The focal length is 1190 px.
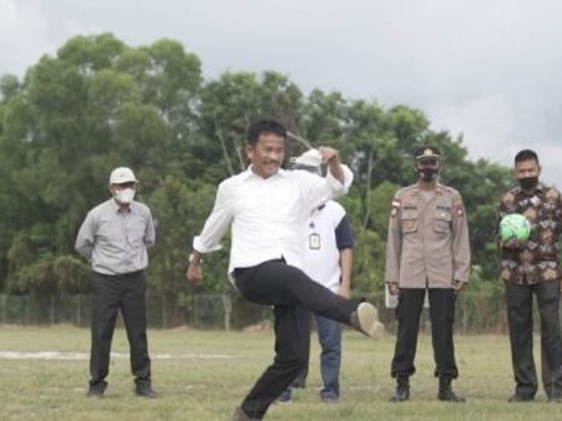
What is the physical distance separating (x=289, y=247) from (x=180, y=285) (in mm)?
44575

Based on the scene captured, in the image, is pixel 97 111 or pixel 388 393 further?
pixel 97 111

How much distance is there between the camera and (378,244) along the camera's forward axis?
5390 centimetres

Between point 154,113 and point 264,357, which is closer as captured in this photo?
point 264,357

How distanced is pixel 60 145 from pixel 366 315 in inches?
2333

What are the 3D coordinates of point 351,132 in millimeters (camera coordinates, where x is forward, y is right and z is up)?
(66206, 3948, 4352)

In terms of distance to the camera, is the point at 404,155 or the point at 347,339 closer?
the point at 347,339

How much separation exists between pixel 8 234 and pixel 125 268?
60748 millimetres

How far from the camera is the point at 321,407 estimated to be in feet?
34.1

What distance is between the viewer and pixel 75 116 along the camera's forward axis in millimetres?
65465

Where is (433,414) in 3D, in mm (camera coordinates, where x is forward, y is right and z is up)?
(9769, 1261, -1684)

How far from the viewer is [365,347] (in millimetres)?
29519

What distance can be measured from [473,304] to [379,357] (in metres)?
20.4

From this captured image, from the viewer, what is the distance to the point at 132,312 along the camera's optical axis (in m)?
12.1

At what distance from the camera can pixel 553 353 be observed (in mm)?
11691

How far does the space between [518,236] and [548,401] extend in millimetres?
1618

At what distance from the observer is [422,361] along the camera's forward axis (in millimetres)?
20600

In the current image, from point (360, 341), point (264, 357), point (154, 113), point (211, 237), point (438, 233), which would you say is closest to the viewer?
point (211, 237)

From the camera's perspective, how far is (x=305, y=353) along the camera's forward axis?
8.54 m

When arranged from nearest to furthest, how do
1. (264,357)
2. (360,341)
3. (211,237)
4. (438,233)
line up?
(211,237) → (438,233) → (264,357) → (360,341)

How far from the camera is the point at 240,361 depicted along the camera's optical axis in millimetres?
19946

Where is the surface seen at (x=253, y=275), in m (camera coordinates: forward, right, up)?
(8.43, -0.19, -0.46)

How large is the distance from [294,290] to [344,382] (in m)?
6.26
